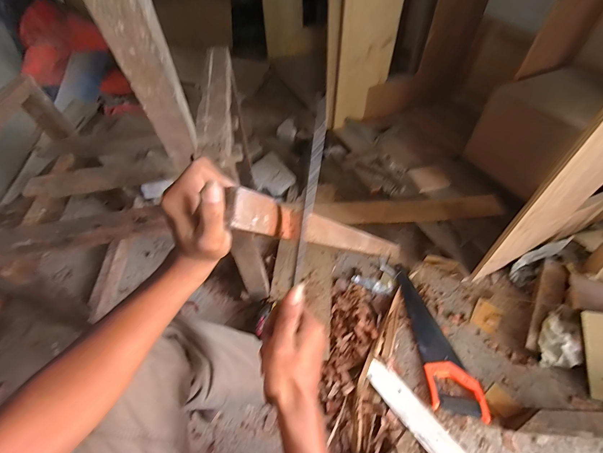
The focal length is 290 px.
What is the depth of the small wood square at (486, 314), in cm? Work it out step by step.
Edges: (493, 303), (480, 329)
Real span ≈ 8.6 cm
Span in pixels = √((493 - 480)² + (329 - 303)²) = 29 px
Depth = focal length × real span / span in pixels = 290 × 8.6 / 29 = 86.0 cm
